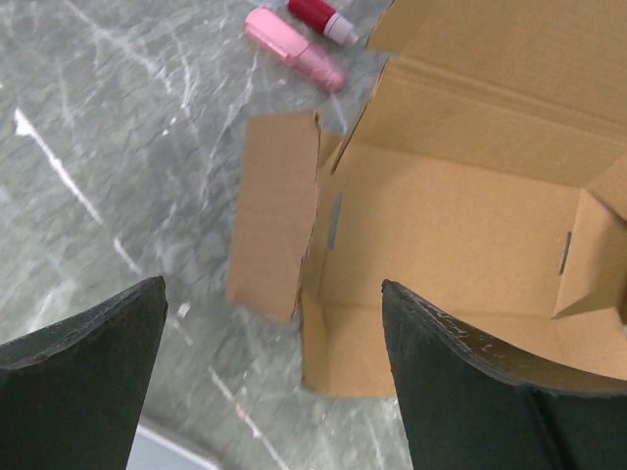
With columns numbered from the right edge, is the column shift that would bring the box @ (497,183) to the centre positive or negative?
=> Positive
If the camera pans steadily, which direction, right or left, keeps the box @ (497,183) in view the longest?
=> Right
